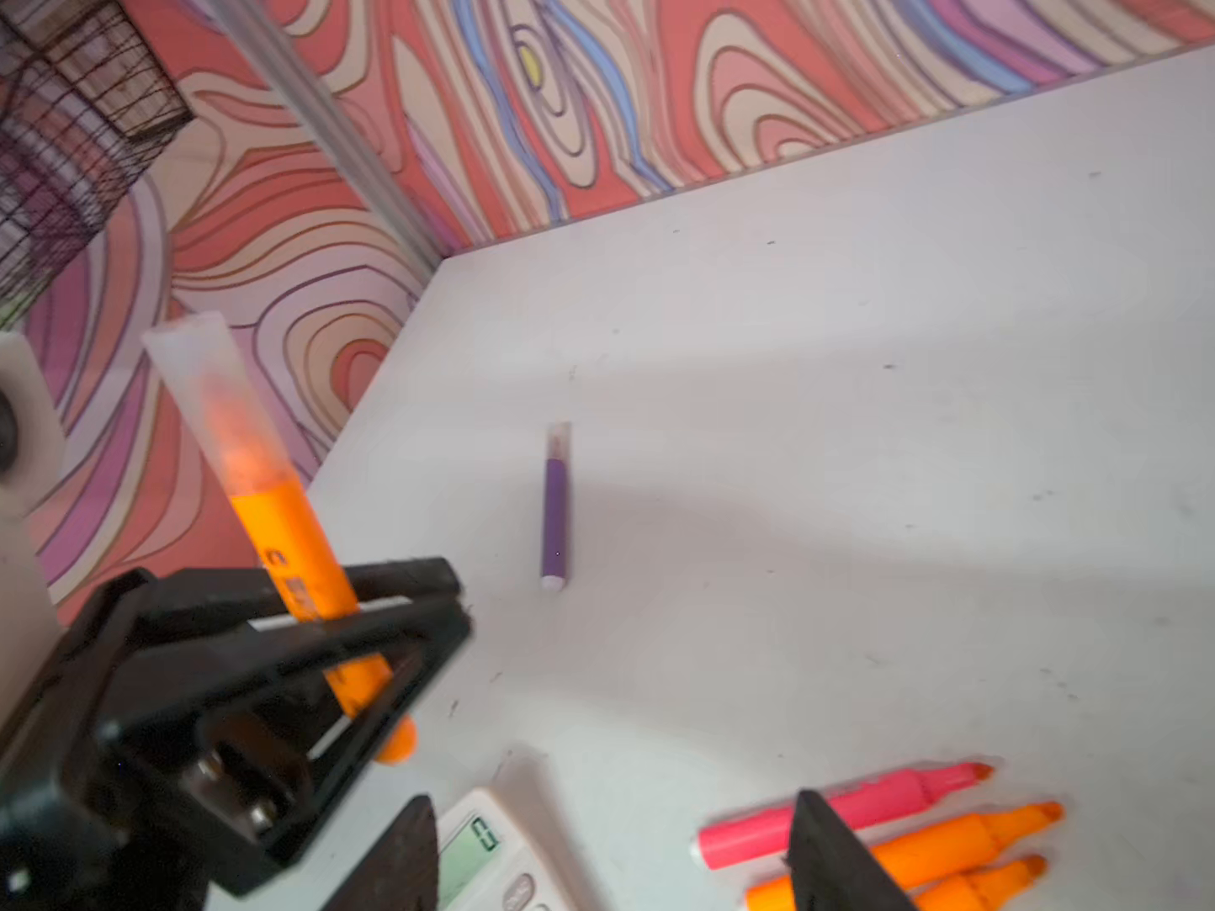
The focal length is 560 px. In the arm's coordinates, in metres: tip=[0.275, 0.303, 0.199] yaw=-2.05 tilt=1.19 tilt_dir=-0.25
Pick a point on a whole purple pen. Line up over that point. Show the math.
Whole purple pen: at (554, 522)
Where the gripper would land: (824, 907)
Gap right in the picture ≈ -0.127 m
Gap up in the picture ≈ 0.210 m
Picture right, in the arm's axes = (cos(yaw), sin(yaw)) = (cos(-2.05), sin(-2.05)) = (-0.461, -0.887)
Picture up, in the arm's axes = (-sin(yaw), cos(yaw)) = (0.887, -0.461)
Move = gap right × picture right + gap up × picture up = -0.127 × (-0.461, -0.887) + 0.210 × (0.887, -0.461) = (0.245, 0.016) m
Target = tip + move = (0.275, 0.303) + (0.245, 0.016) = (0.520, 0.319) m
Length of the move = √(0.245² + 0.016²) = 0.246 m
Lined up to begin with (within 0.02 m)? 0.246 ≥ 0.02, so no
